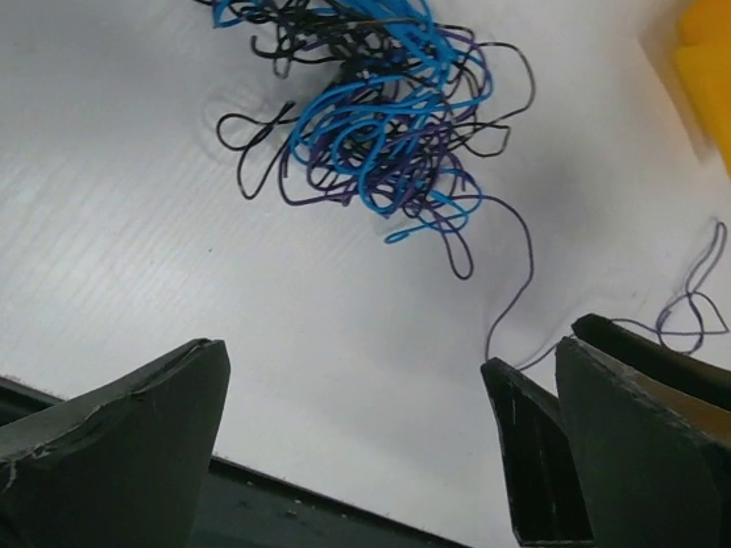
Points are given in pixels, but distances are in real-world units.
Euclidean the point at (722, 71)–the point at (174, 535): 298 mm.
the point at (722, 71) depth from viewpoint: 264 mm.
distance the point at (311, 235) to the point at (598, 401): 168 mm.
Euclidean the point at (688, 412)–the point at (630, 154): 269 mm.
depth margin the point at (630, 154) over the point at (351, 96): 110 mm.
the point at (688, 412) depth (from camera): 87 mm.
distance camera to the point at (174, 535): 117 mm.
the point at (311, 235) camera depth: 259 mm.
